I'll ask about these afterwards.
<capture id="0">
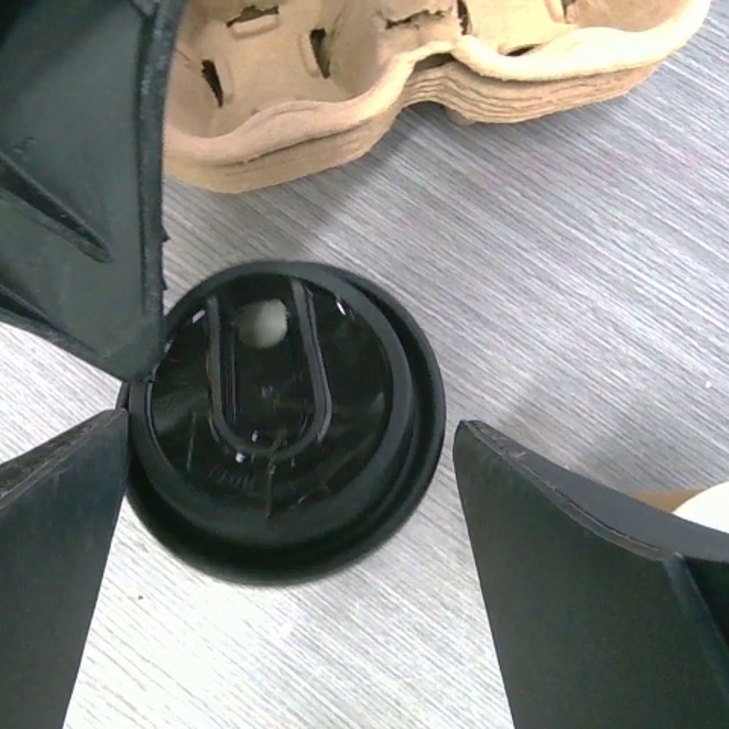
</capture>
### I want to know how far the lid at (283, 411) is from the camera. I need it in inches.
5.8

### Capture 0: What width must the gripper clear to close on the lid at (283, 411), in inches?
3.1

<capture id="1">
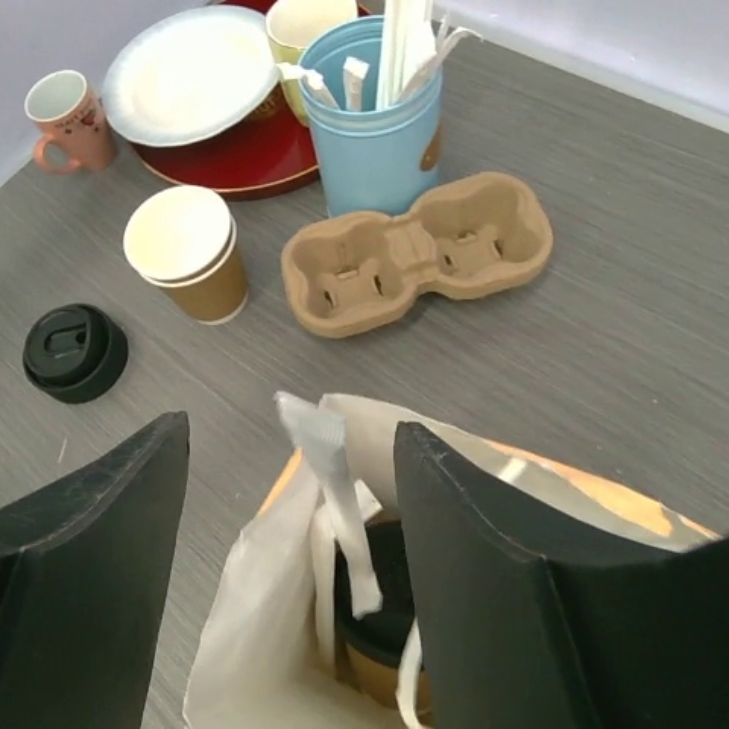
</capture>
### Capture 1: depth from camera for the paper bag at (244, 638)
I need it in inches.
7.9

